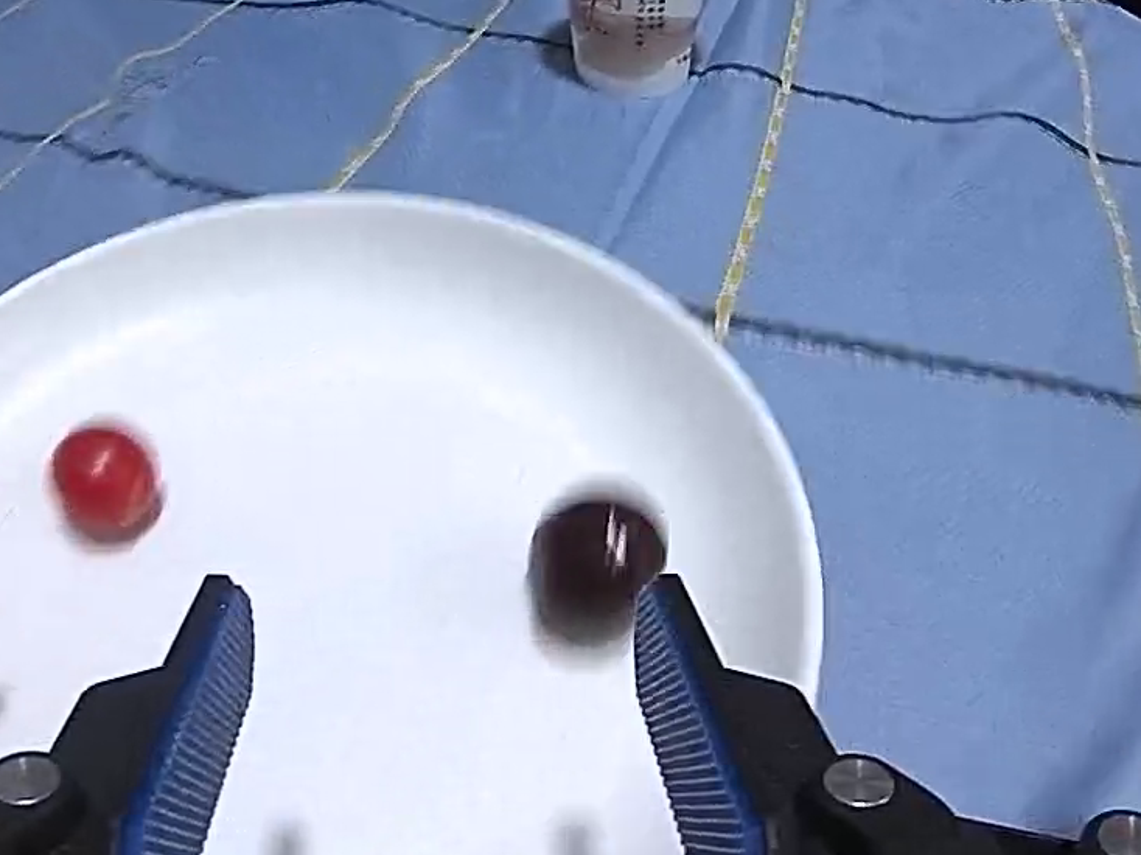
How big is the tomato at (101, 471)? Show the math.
Physical size ≈ 3.2 cm
Edge pixels: (86, 426), (125, 544)
Size in the image = sqrt((125 - 86)^2 + (544 - 426)^2) = 124 px
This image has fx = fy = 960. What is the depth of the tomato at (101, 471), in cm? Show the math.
Distance from the camera = focal length * physical size / size in the image = 960 * 3.2 / 124 = 24.8 cm
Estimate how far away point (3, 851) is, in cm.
6.6
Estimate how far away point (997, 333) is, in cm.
28.9
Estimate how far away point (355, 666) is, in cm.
21.8
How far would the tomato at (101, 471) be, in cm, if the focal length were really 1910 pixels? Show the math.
Distance from the camera = focal length * physical size / size in the image = 1910 * 3.2 / 124 = 49.3 cm
